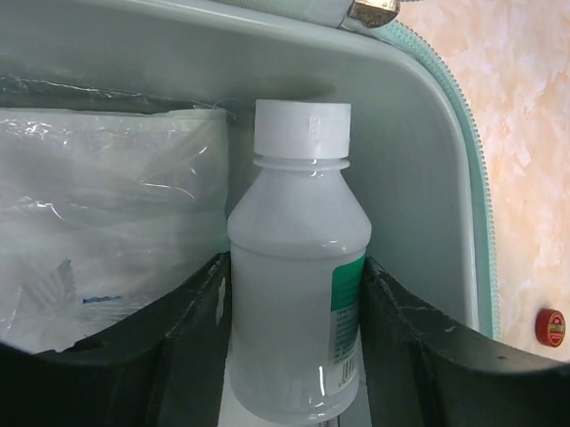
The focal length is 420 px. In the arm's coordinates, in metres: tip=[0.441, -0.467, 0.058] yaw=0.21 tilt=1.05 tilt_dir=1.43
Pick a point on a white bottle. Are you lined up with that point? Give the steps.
White bottle: at (299, 222)
Spot straight below the gripper: (292, 268)
Offset right in the image ~ -0.016 m
Offset up in the image ~ 0.014 m
Image right, in the arm's axes = (cos(yaw), sin(yaw)) = (cos(0.21), sin(0.21)) = (0.978, 0.208)
Image up, in the arm's axes = (-sin(yaw), cos(yaw)) = (-0.208, 0.978)
Move = offset right * image right + offset up * image up = -0.016 * (0.978, 0.208) + 0.014 * (-0.208, 0.978) = (-0.019, 0.010) m
Target = tip + move = (0.441, -0.467) + (-0.019, 0.010) = (0.422, -0.457) m
Length of the move = sqrt((-0.019)**2 + 0.010**2) = 0.021 m
Lined up (within 0.02 m)? 0.021 >= 0.02, so no
